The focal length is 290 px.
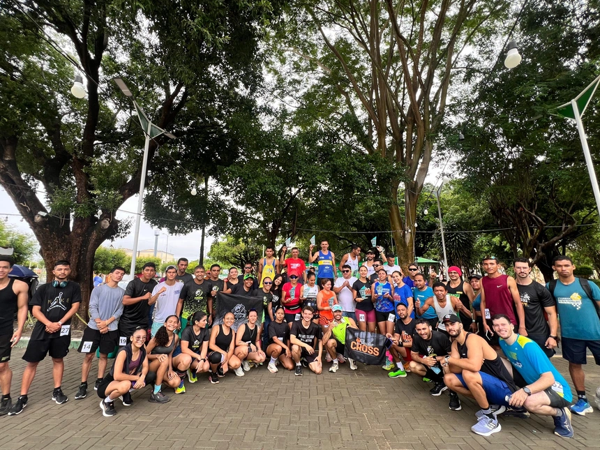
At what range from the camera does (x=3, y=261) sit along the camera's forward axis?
13.5ft

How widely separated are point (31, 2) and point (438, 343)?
1338cm

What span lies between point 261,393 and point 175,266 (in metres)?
2.81

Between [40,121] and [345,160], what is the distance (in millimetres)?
10231

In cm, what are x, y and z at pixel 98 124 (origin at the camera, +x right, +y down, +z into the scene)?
(-803, -402, 1153)

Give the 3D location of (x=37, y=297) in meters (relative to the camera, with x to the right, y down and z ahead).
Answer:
(-3.95, 1.09, 4.38)

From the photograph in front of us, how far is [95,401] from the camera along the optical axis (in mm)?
4440

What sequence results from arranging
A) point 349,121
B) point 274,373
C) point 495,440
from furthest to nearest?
point 349,121, point 274,373, point 495,440

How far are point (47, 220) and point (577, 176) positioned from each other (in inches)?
713

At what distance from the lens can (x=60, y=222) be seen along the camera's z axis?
9.74 m

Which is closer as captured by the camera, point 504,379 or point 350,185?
point 504,379

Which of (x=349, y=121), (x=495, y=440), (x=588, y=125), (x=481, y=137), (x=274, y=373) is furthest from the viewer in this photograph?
(x=349, y=121)

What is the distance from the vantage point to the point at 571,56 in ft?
29.4

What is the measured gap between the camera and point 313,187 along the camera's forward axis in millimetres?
10772

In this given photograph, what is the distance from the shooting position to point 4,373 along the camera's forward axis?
407 cm

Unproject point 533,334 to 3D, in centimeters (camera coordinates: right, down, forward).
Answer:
(366, 171, 464)

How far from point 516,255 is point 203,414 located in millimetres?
21108

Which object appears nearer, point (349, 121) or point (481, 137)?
point (481, 137)

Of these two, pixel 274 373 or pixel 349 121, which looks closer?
pixel 274 373

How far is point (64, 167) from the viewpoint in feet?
38.7

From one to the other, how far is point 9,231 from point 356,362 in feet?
119

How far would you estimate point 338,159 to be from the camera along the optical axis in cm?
1069

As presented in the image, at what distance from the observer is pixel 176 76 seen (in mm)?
7925
